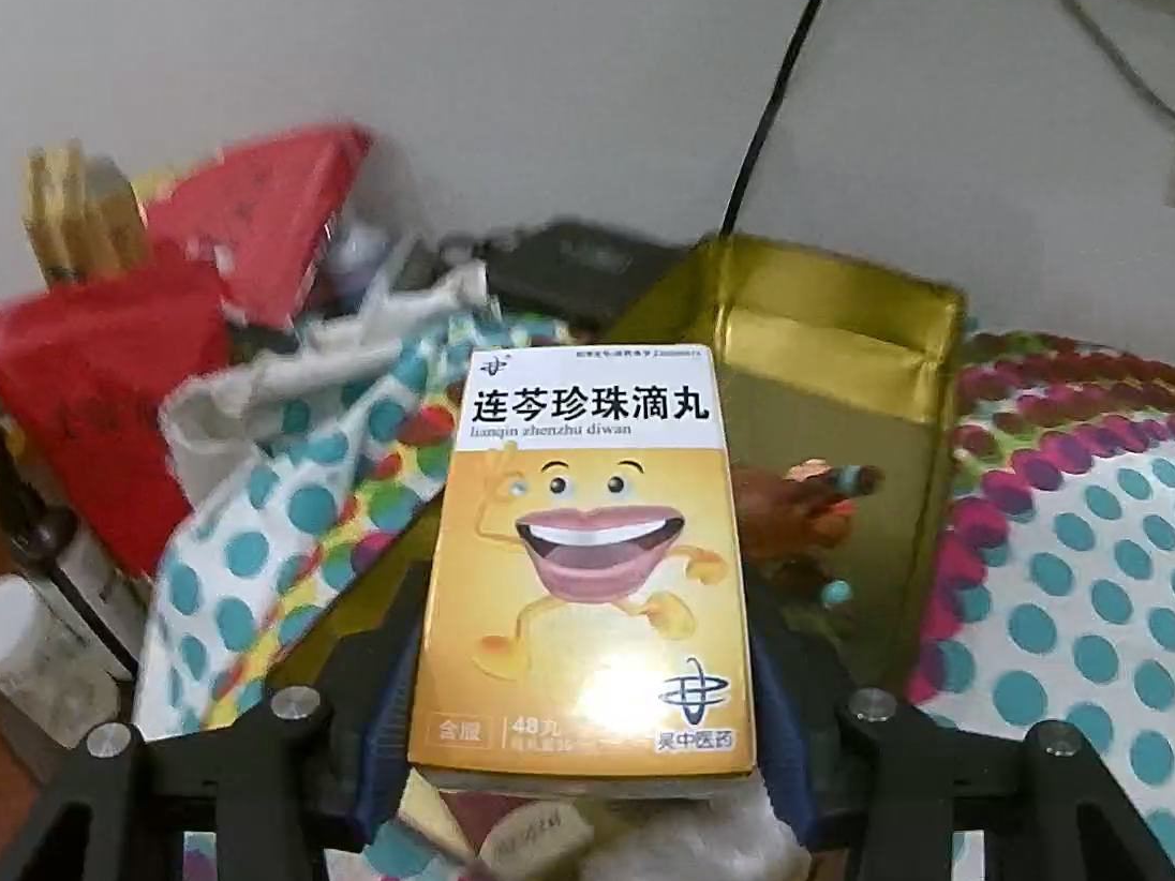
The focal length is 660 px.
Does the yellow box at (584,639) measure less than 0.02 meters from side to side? No.
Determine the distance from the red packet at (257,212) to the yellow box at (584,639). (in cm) 44.9 centimeters.
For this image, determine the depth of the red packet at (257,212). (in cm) 43.1 centimeters.
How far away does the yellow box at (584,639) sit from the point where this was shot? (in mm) 93 millimeters.
